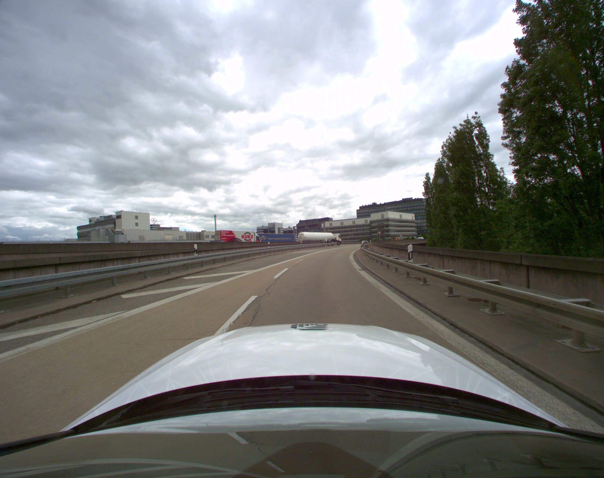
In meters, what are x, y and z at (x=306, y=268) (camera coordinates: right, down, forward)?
(-0.01, 1.61, 11.77)

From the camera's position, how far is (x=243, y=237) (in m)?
46.0

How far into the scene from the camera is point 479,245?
812 inches

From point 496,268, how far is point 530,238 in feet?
22.0

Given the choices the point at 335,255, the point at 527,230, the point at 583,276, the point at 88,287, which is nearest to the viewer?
the point at 583,276

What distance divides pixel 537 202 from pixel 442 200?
72.8 feet

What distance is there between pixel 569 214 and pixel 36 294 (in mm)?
20333

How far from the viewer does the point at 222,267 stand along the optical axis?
12636mm

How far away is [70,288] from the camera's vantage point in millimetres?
6816

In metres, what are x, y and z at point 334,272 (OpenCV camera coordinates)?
(1.33, 1.59, 10.50)

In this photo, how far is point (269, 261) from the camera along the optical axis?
51.9ft

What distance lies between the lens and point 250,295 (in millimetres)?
6273

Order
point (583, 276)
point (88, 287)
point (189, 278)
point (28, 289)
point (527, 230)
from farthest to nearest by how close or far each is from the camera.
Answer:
point (527, 230), point (189, 278), point (88, 287), point (28, 289), point (583, 276)

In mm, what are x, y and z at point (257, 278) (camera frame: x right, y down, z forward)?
(-1973, 1603, 9100)

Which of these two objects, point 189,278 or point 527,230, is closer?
point 189,278

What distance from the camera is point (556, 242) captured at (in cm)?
1014

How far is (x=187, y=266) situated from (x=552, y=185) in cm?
1749

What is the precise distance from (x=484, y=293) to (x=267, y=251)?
2336cm

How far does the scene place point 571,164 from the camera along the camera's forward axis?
907cm

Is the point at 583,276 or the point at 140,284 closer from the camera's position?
the point at 583,276

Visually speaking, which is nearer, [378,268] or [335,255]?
[378,268]

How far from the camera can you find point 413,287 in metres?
6.56

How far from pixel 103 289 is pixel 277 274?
5836mm
